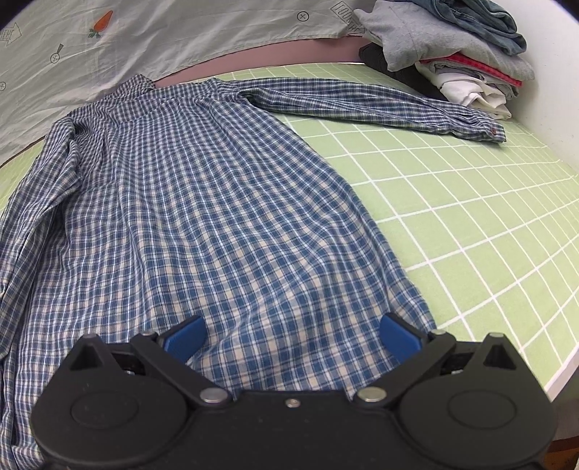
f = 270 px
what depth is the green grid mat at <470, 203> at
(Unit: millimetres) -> 220
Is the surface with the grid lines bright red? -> No, the surface with the grid lines is light green.
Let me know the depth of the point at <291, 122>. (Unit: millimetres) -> 305
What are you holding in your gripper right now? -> Nothing, it's empty
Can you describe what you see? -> A blue and white checked shirt is spread out on a green surface with white grid lines, with a stack of folded clothes behind it and my open gripper in front.
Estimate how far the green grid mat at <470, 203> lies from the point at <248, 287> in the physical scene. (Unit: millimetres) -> 218
